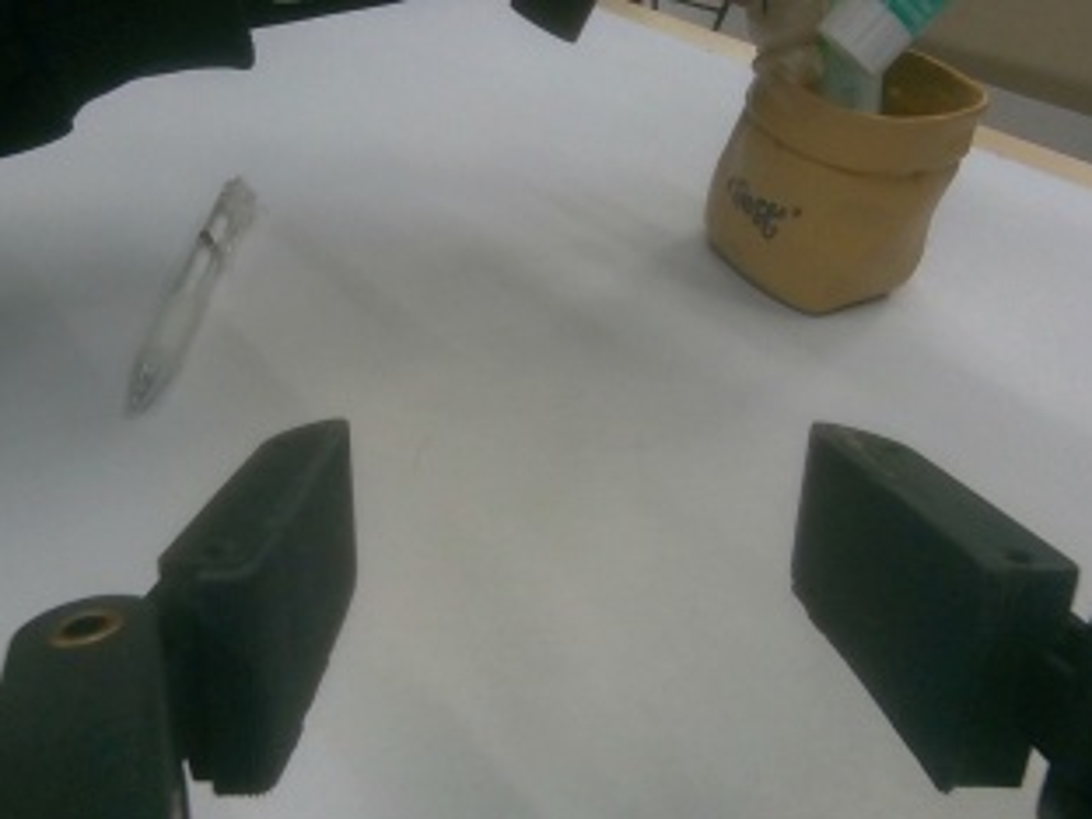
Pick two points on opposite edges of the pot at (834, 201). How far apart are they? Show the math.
Real size ≈ 7.5 cm
Edges: (737, 126), (932, 214)
Size in pixels = √((932 - 737)² + (214 - 126)²) = 214 px
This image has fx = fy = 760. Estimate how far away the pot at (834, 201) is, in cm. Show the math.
Distance = focal length × real size / size in pixels = 760 × 7.5 / 214 = 26.6 cm
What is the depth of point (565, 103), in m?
0.43
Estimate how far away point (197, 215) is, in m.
0.33
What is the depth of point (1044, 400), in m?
0.26
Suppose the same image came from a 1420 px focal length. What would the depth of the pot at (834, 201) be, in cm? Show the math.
Distance = focal length × real size / size in pixels = 1420 × 7.5 / 214 = 49.8 cm
